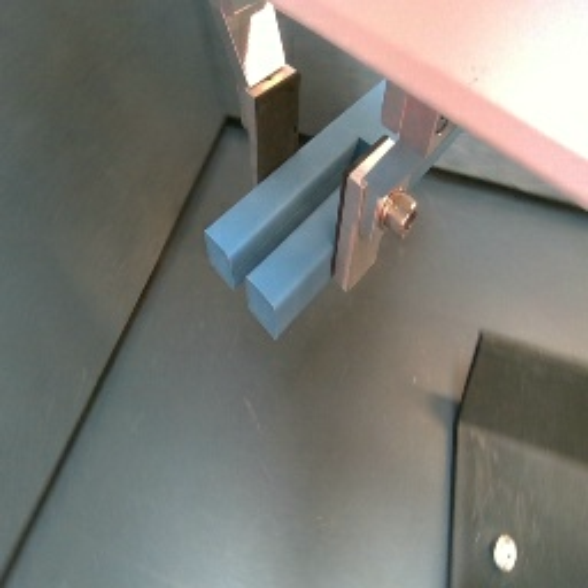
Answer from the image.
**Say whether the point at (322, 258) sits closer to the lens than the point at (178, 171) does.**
Yep.

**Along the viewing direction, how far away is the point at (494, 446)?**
19.4 centimeters.

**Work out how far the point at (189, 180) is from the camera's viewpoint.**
27.6 centimeters.

